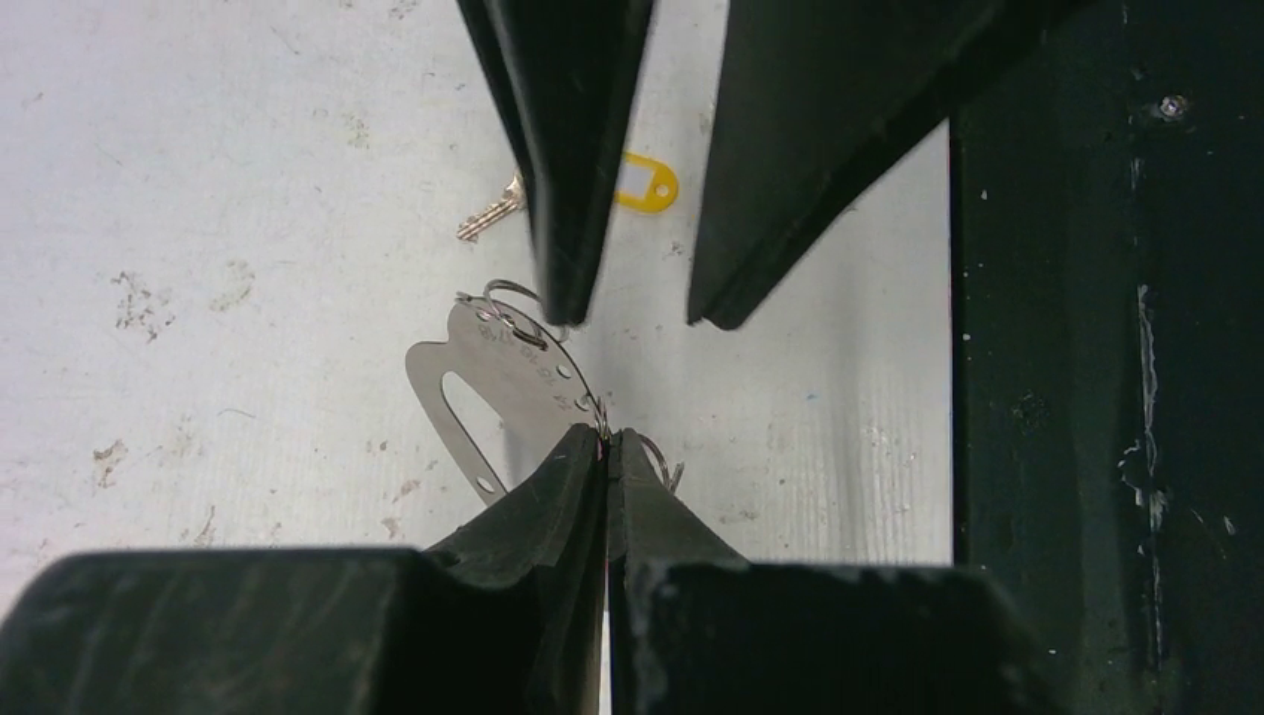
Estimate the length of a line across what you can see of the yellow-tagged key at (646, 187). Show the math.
Physical span ≈ 2.3 cm
Endpoints: (640, 211), (654, 159)
Apparent span = √((654 − 640)² + (211 − 159)²) = 54 px
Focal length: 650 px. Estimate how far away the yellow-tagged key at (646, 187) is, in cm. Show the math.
Depth = focal length × physical span / apparent span = 650 × 2.3 / 54 = 27.7 cm
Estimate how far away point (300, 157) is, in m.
0.290
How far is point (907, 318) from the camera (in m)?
0.247
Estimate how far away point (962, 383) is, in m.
0.241
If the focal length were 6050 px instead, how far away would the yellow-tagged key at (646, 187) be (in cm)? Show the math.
Depth = focal length × physical span / apparent span = 6050 × 2.3 / 54 = 257.7 cm
